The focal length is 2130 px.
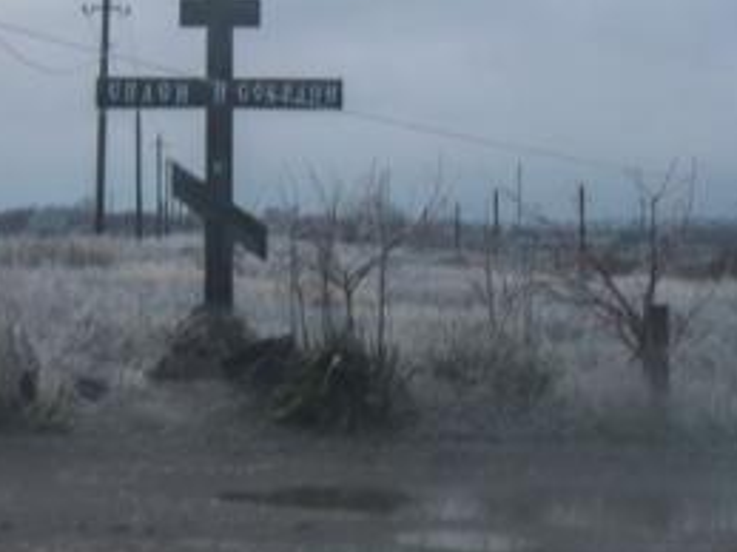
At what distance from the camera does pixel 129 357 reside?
60.2 feet

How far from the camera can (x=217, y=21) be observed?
19.2m

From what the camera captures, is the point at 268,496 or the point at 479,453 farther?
the point at 479,453

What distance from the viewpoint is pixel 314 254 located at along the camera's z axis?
18672 millimetres

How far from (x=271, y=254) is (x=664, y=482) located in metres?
9.59

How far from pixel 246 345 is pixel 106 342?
6.98 feet

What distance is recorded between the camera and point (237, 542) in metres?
10.8

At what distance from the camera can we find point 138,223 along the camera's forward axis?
65.4m

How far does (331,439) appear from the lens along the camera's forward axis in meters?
15.5

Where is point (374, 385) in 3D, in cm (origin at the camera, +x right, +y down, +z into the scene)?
(4, 82, 1595)

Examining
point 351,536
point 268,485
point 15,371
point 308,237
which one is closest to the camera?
point 351,536

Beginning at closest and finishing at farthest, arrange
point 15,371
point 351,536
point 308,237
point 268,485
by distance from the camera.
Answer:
point 351,536
point 268,485
point 15,371
point 308,237

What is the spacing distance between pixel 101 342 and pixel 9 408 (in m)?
3.24

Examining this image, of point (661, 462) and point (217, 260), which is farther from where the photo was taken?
point (217, 260)

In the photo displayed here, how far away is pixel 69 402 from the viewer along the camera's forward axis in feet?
52.6

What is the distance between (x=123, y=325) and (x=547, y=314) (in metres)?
5.21

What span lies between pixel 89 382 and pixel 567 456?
3954mm

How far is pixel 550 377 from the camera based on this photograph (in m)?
17.0

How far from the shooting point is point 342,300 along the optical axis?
18.6 meters

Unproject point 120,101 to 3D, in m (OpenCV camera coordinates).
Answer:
(-2.31, -1.64, 19.79)

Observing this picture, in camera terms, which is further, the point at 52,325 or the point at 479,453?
the point at 52,325

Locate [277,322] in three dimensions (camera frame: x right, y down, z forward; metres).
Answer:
(-0.96, 0.50, 22.52)

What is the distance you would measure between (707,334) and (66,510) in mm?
11250
